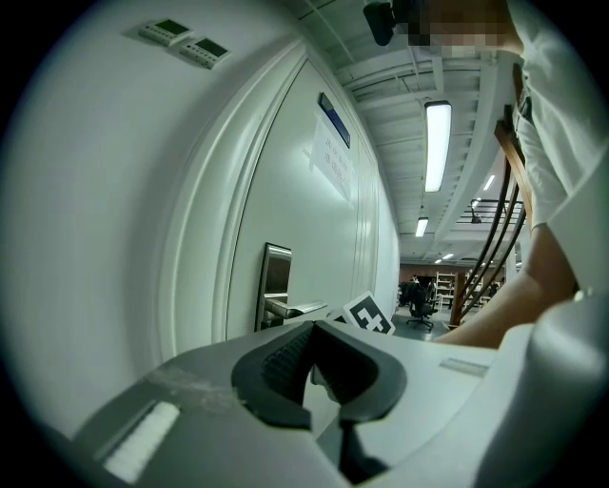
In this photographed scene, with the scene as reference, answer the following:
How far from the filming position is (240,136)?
0.670ft

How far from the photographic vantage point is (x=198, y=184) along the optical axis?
158mm

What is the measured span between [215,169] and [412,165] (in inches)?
82.08

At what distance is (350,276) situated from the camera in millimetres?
639

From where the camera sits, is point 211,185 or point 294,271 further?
point 294,271

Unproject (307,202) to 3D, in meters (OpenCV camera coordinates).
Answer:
(0.002, -0.120, 0.388)

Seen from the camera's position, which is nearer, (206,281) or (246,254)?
(206,281)

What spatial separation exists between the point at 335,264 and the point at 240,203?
1.291 ft

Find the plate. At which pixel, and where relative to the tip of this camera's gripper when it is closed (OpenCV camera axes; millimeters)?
[277,277], offset (-69, 13, 177)

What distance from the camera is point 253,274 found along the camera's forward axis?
0.844 feet

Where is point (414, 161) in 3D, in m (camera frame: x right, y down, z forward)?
(1.287, -1.010, 1.341)

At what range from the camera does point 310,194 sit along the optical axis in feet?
1.307

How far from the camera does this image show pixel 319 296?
0.443 metres

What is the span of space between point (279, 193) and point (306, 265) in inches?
7.84

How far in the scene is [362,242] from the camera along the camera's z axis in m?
0.755

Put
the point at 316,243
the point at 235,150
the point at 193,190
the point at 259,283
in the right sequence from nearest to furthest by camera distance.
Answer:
the point at 193,190 → the point at 235,150 → the point at 259,283 → the point at 316,243

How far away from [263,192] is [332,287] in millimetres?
395

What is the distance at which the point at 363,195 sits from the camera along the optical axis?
0.794 metres
